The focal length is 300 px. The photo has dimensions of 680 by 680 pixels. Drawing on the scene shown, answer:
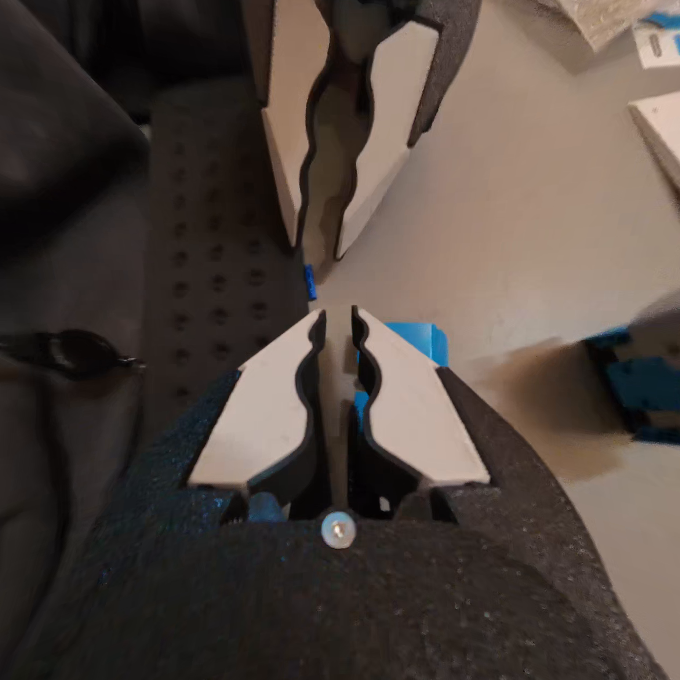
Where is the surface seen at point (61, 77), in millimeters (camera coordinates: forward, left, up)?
(181, 168, 159)

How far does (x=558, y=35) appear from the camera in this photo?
9.00 inches

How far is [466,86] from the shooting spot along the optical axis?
225 millimetres

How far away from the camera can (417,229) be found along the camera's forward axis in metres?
0.201

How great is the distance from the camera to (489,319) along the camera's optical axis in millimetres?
182

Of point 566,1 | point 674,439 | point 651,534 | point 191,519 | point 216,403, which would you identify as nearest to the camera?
point 191,519

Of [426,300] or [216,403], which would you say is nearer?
[216,403]

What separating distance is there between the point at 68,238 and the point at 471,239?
0.293 metres

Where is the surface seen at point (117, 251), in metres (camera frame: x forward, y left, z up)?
(0.232, 0.172, 0.069)

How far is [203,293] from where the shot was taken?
0.179 m

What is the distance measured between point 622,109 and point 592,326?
167mm

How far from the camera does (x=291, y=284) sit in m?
0.183

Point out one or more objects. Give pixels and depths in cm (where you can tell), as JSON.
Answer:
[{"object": "booklet", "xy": [669, 141], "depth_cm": 19.3}, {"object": "clear plastic bag", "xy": [600, 19]}]

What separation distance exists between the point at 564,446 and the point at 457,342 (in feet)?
0.261

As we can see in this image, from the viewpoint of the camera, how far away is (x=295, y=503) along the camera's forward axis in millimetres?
151

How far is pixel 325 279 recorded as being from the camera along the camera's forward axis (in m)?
0.197

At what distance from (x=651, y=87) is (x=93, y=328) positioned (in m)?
0.440

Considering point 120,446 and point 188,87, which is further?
point 188,87
